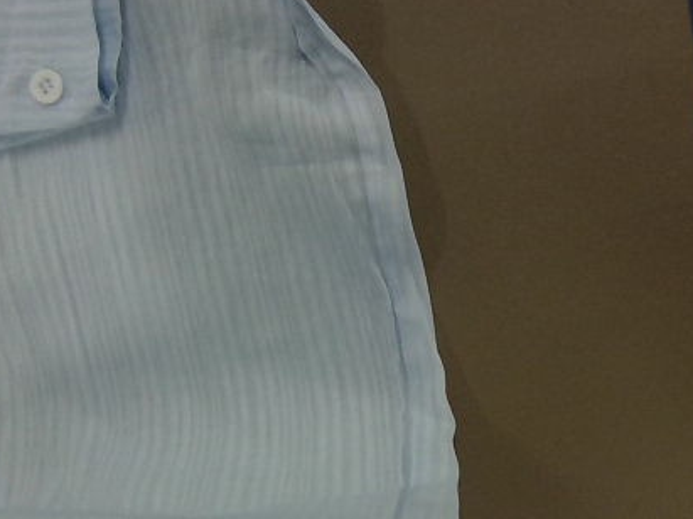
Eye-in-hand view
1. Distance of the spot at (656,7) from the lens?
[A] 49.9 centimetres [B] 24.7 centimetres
B
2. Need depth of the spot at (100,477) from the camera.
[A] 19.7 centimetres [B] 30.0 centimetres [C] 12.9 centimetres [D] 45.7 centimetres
B
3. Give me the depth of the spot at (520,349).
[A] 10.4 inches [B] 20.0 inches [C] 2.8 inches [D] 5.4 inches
A
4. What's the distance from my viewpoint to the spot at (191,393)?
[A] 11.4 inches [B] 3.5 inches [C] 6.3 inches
A
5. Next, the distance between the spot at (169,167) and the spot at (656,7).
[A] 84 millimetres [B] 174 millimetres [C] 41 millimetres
B
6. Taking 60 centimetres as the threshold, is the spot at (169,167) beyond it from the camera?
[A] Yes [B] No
B
